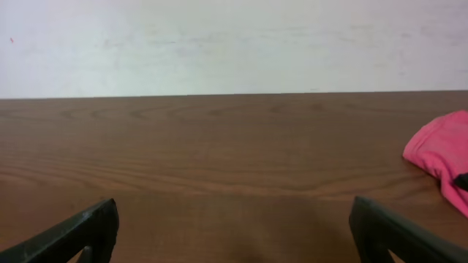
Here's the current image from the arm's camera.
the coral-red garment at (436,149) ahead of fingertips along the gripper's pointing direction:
9.1 inches.
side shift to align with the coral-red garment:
11.7 inches right.
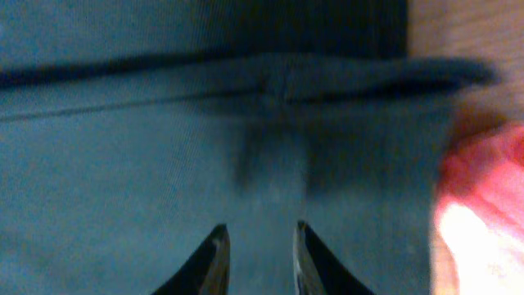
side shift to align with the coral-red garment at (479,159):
2.8 inches right.
